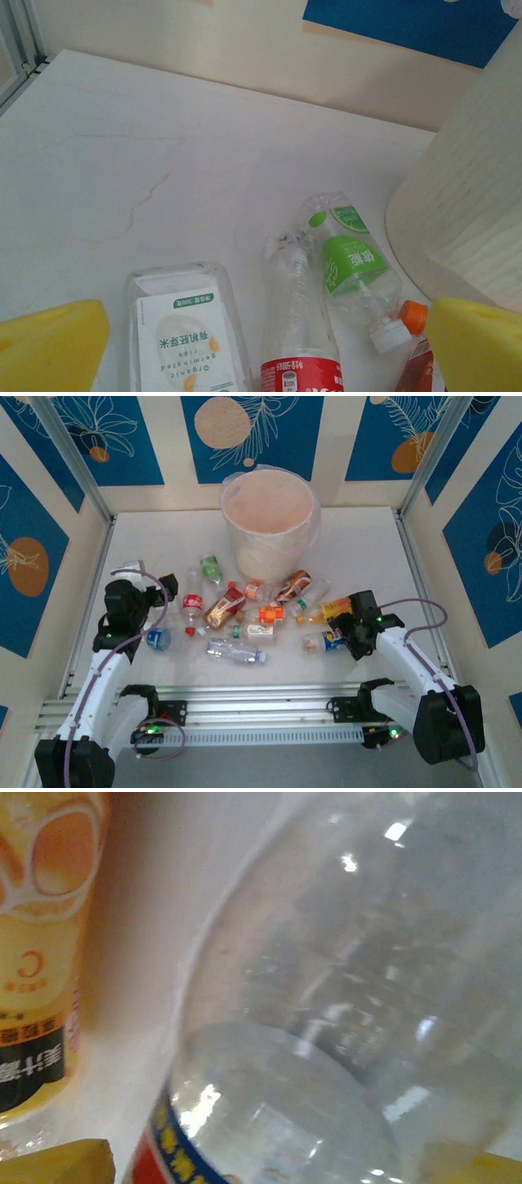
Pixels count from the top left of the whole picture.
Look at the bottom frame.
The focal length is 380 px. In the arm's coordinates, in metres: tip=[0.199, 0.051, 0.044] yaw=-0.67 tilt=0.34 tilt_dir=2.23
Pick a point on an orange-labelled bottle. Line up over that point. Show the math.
Orange-labelled bottle: pixel (24, 955)
Where the gripper would land: (267, 1159)
Error right in the picture ≈ -0.057 m
Error up in the picture ≈ 0.048 m
Picture right, in the arm's axes = (cos(yaw), sin(yaw)) = (cos(-0.67), sin(-0.67)) = (0.784, -0.621)
Picture up, in the arm's axes = (-sin(yaw), cos(yaw)) = (0.621, 0.784)
Move = error right · picture right + error up · picture up = -0.057 · (0.784, -0.621) + 0.048 · (0.621, 0.784) = (-0.015, 0.073) m
Goal = tip + move = (0.199, 0.051) + (-0.015, 0.073) = (0.184, 0.124) m
Length of the move = √((-0.015)² + 0.073²) = 0.075 m
Lined up before moving (within 0.02 m)? 0.075 ≥ 0.02, so no
